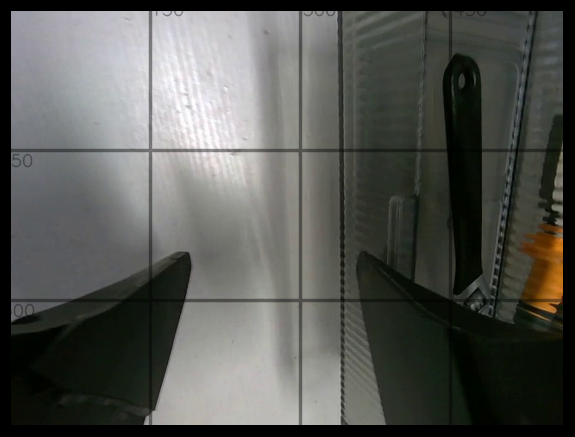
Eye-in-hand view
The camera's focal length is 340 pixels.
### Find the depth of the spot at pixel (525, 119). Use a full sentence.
The z-distance from the camera to the spot at pixel (525, 119) is 13 cm.

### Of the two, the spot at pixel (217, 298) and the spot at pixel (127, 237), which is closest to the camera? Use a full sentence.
Comparing how far the spot at pixel (217, 298) and the spot at pixel (127, 237) are from the camera, the nearer is the spot at pixel (127, 237).

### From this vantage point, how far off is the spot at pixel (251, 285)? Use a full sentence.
The distance from the camera to the spot at pixel (251, 285) is 22 cm.

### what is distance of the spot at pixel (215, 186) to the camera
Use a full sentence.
The distance from the camera to the spot at pixel (215, 186) is 20 cm.

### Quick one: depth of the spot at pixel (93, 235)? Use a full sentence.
From where the picture was taken, the spot at pixel (93, 235) is about 18 cm away.

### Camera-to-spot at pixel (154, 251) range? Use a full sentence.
From the lens, the spot at pixel (154, 251) is about 19 cm away.

